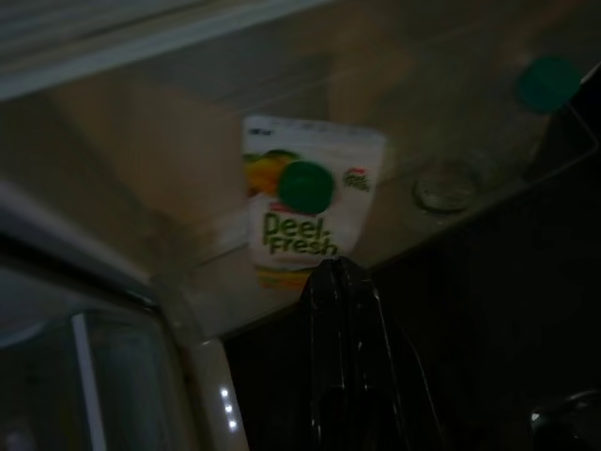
I'd like the distance from the camera to pixel [343, 362]. In mm, please. Just the number.
73
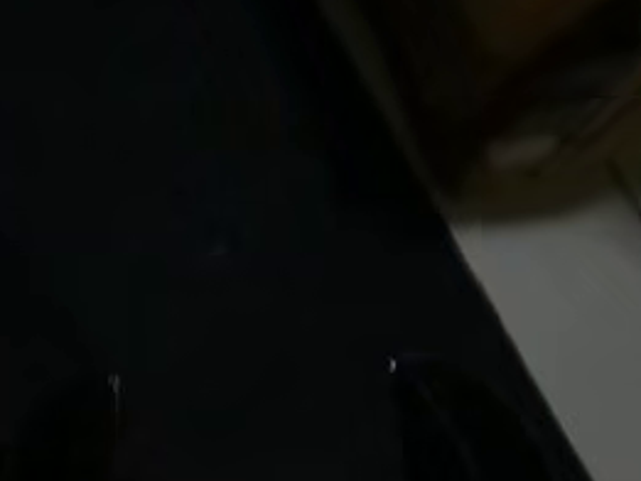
I'd like the distance from the camera to pixel [160, 128]. In mm, please. Just the number.
641
